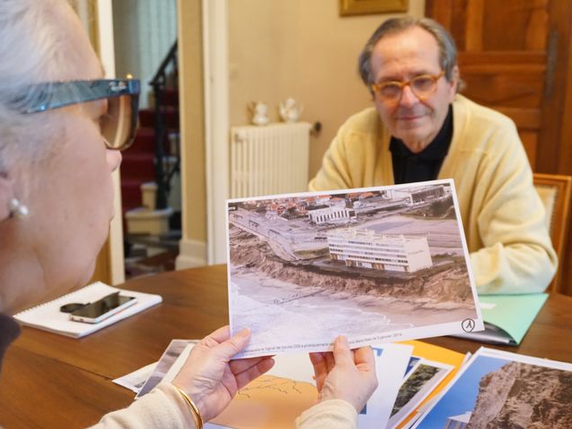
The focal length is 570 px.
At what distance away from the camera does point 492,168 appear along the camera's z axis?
5.02 feet

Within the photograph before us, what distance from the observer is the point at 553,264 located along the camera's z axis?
1.43m

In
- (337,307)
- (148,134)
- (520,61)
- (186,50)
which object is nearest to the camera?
(337,307)

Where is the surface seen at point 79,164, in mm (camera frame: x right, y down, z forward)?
(-230, -56, 639)

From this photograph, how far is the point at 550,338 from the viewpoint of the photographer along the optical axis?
3.41 feet

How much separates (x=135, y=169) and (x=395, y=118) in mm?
3861

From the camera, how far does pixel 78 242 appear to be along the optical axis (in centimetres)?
67

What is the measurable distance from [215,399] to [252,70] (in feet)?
9.52

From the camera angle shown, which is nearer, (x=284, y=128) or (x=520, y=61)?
(x=520, y=61)

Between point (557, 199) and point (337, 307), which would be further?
point (557, 199)

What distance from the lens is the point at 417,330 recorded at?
2.66 feet

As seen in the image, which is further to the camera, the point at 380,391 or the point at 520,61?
the point at 520,61

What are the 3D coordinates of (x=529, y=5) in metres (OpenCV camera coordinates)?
(1.08, -0.92, 2.52)

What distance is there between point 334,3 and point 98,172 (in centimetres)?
310

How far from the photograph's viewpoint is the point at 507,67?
261 cm

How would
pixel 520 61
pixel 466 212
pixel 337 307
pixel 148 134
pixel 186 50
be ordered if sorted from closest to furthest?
pixel 337 307, pixel 466 212, pixel 520 61, pixel 186 50, pixel 148 134

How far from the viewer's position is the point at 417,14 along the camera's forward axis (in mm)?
3146

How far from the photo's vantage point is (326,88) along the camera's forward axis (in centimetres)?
364

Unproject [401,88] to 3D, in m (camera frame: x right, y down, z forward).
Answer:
(0.32, -0.35, 1.57)

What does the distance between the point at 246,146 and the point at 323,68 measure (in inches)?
30.1

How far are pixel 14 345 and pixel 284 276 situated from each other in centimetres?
54

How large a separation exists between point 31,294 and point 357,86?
3056 millimetres

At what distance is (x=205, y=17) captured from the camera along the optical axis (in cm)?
318
